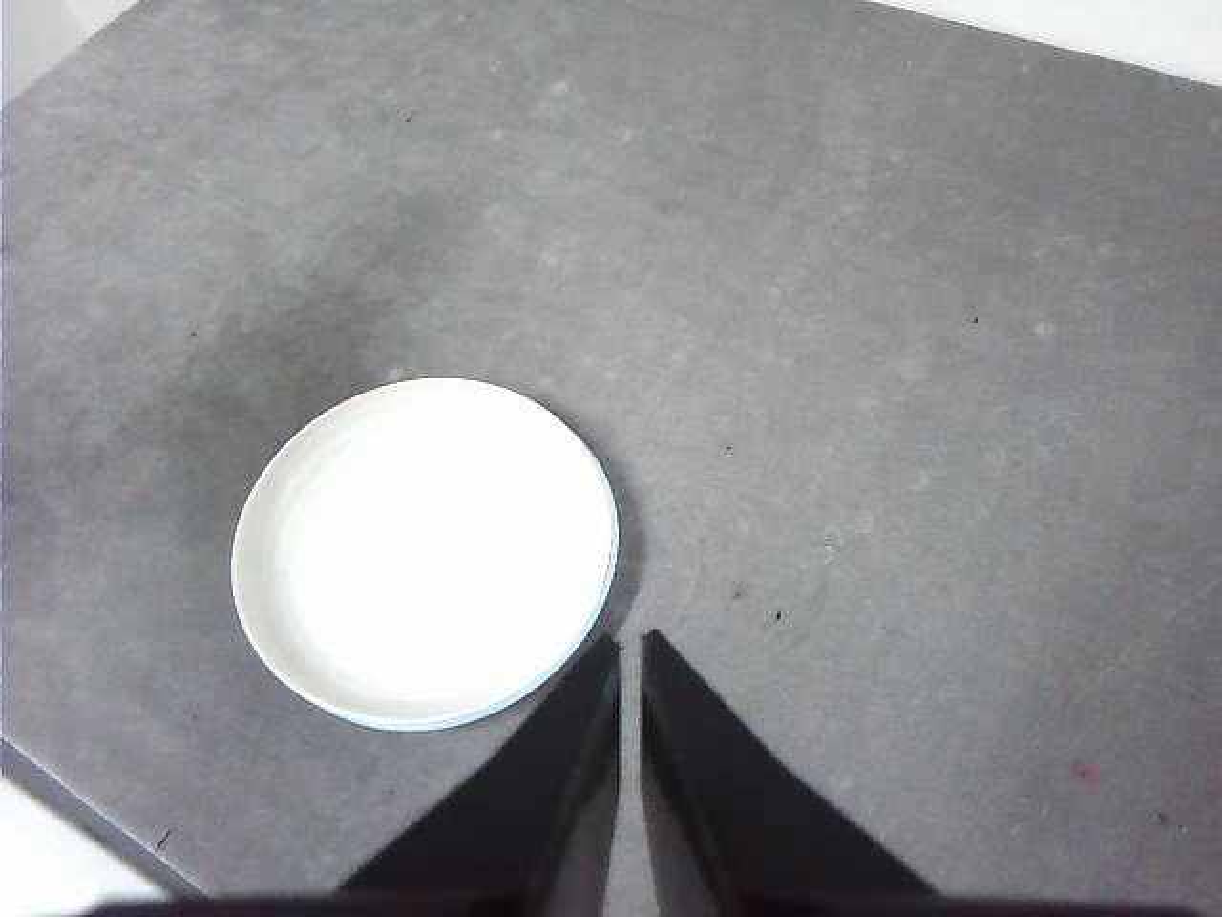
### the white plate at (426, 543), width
around 20.2 cm

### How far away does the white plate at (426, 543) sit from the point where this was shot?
around 49.3 cm

